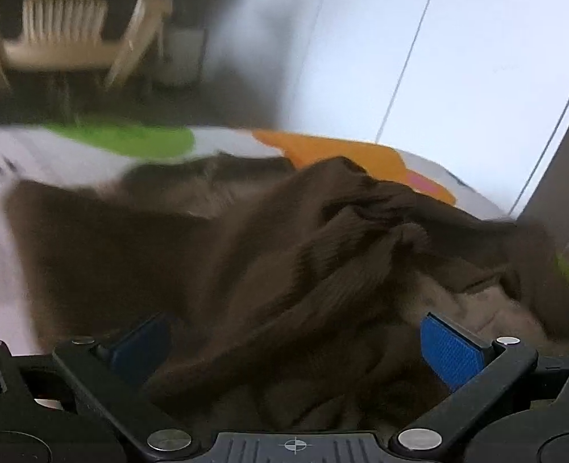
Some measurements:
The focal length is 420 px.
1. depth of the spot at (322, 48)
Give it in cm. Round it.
114 cm or so.
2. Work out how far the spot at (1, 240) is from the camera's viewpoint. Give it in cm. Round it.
Estimated at 22 cm.
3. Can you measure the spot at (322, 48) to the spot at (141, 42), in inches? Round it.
I get 21 in.
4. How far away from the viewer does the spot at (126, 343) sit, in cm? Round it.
10 cm.
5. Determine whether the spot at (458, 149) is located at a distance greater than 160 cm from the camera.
No.
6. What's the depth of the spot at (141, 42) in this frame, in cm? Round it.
That's 86 cm.
